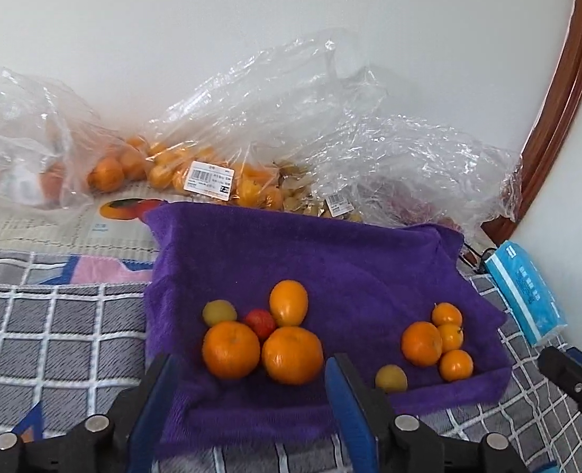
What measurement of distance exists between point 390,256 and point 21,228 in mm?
421

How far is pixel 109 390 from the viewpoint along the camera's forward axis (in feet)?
0.557

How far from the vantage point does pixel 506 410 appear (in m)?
0.260

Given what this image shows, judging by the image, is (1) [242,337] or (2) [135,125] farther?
(2) [135,125]

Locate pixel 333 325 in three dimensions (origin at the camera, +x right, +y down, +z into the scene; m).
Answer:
(0.038, 0.078, 0.281)

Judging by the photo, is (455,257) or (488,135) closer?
(455,257)

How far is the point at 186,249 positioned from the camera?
0.261 metres

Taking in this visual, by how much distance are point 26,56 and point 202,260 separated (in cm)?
38.6

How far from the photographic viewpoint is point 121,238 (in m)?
0.287

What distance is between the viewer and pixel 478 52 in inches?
16.81

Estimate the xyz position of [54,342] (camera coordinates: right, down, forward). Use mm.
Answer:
(-172, 73, 183)

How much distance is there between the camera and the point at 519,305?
38.4 cm

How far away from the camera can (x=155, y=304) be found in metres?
0.209

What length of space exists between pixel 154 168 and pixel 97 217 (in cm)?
9.7

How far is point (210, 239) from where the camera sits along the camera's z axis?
0.294 m

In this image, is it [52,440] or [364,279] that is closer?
[52,440]

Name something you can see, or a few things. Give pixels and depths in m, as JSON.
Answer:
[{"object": "purple towel", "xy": [310, 253], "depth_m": 0.347}]

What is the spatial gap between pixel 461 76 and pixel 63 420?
663mm
